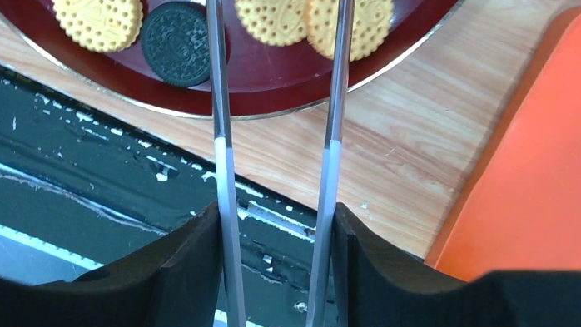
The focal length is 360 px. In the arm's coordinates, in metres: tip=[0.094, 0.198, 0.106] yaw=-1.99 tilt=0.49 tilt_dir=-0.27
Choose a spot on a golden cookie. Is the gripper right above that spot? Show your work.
Golden cookie: at (96, 0)
Spot straight below the gripper: (295, 141)
Error right in the image ≈ -0.107 m
Error up in the image ≈ 0.084 m
Image right, in the arm's axes = (cos(yaw), sin(yaw)) = (cos(-1.99), sin(-1.99)) = (-0.407, -0.913)
Image up, in the arm's axes = (-sin(yaw), cos(yaw)) = (0.913, -0.407)
Move = error right · image right + error up · image up = -0.107 · (-0.407, -0.913) + 0.084 · (0.913, -0.407) = (0.120, 0.064) m
Goal = tip + move = (0.094, 0.198) + (0.120, 0.064) = (0.214, 0.262) m
Distance to move = √(0.120² + 0.064²) = 0.136 m
Lined up (within 0.02 m)? 0.136 ≥ 0.02, so no
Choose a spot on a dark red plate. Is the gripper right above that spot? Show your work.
Dark red plate: at (280, 75)
Spot straight below the gripper: (295, 141)
Error right in the image ≈ -0.008 m
Error up in the image ≈ 0.043 m
Image right, in the arm's axes = (cos(yaw), sin(yaw)) = (cos(-1.99), sin(-1.99)) = (-0.407, -0.913)
Image up, in the arm's axes = (-sin(yaw), cos(yaw)) = (0.913, -0.407)
Move = error right · image right + error up · image up = -0.008 · (-0.407, -0.913) + 0.043 · (0.913, -0.407) = (0.043, -0.010) m
Goal = tip + move = (0.094, 0.198) + (0.043, -0.010) = (0.137, 0.188) m
Distance to move = √(0.043² + (-0.010)²) = 0.044 m
Lined up (within 0.02 m)? 0.044 ≥ 0.02, so no
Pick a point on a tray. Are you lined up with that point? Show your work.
Tray: at (549, 212)
Spot straight below the gripper: (295, 141)
Error right in the image ≈ 0.177 m
Error up in the image ≈ -0.047 m
Image right, in the arm's axes = (cos(yaw), sin(yaw)) = (cos(-1.99), sin(-1.99)) = (-0.407, -0.913)
Image up, in the arm's axes = (-sin(yaw), cos(yaw)) = (0.913, -0.407)
Move = error right · image right + error up · image up = 0.177 · (-0.407, -0.913) + (-0.047) · (0.913, -0.407) = (-0.115, -0.142) m
Goal = tip + move = (0.094, 0.198) + (-0.115, -0.142) = (-0.021, 0.056) m
Distance to move = √((-0.115)² + (-0.142)²) = 0.183 m
Lined up (within 0.02 m)? 0.183 ≥ 0.02, so no
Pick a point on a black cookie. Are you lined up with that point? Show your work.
Black cookie: at (175, 27)
Spot straight below the gripper: (295, 141)
Error right in the image ≈ -0.064 m
Error up in the image ≈ 0.071 m
Image right, in the arm's axes = (cos(yaw), sin(yaw)) = (cos(-1.99), sin(-1.99)) = (-0.407, -0.913)
Image up, in the arm's axes = (-sin(yaw), cos(yaw)) = (0.913, -0.407)
Move = error right · image right + error up · image up = -0.064 · (-0.407, -0.913) + 0.071 · (0.913, -0.407) = (0.091, 0.030) m
Goal = tip + move = (0.094, 0.198) + (0.091, 0.030) = (0.185, 0.228) m
Distance to move = √(0.091² + 0.030²) = 0.096 m
Lined up (within 0.02 m)? 0.096 ≥ 0.02, so no
